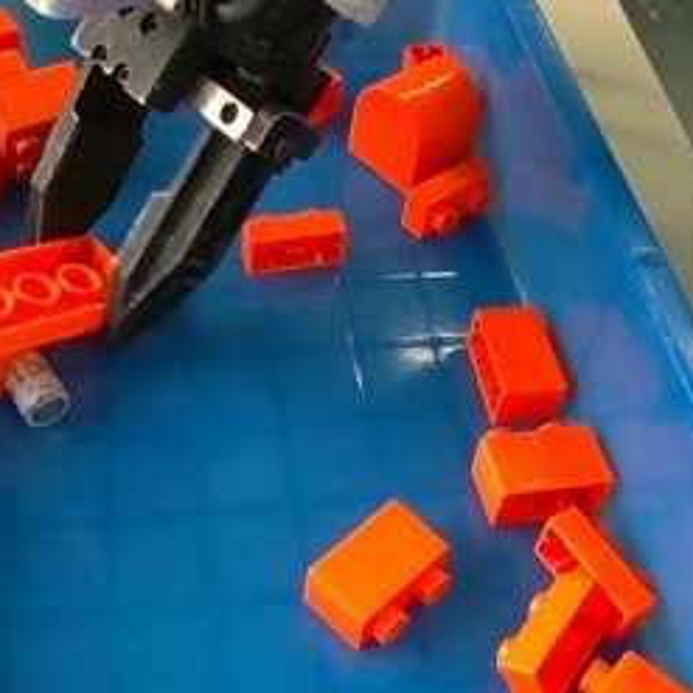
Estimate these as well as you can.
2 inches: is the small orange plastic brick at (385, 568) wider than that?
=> No.
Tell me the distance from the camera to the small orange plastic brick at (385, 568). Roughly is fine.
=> ~10 inches.
